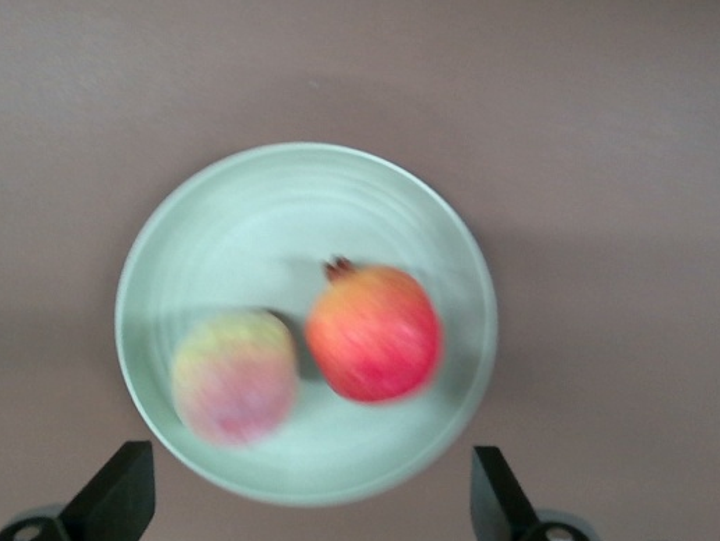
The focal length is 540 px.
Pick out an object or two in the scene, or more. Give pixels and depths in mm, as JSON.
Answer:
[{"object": "red-orange fruit", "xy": [375, 333], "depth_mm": 280}, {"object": "paler fruit", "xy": [236, 375], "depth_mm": 287}]

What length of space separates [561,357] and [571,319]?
2.7cm

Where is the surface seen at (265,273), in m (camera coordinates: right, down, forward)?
(-0.060, 0.002, 0.339)

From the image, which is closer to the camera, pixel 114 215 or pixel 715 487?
pixel 114 215

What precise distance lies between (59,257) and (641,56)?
1.261 feet

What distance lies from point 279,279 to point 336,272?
37mm

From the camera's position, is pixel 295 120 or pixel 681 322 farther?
pixel 681 322

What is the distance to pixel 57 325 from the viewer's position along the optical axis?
0.34m

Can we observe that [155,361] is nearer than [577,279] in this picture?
Yes

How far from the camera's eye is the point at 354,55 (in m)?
0.32

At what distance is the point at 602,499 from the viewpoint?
39.9 cm

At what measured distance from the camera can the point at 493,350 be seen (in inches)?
13.30

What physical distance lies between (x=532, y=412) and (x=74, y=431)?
311 mm

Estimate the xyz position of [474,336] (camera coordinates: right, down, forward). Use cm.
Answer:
(7.2, 4.2, 34.4)

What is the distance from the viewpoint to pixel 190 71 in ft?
1.03

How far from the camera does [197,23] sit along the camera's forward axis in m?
0.31

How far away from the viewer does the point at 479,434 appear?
38.0 cm

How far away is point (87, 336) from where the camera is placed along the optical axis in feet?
1.12
